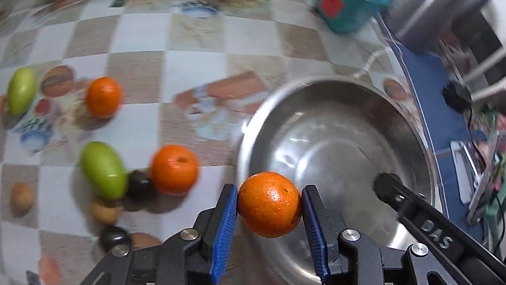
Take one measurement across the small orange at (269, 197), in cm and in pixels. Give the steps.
True size ≈ 3.4 cm
Endpoints: (269, 171), (269, 237)
Apparent size = 237 - 171 = 66 px
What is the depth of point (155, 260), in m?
0.065
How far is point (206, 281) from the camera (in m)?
0.061
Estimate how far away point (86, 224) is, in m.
0.144
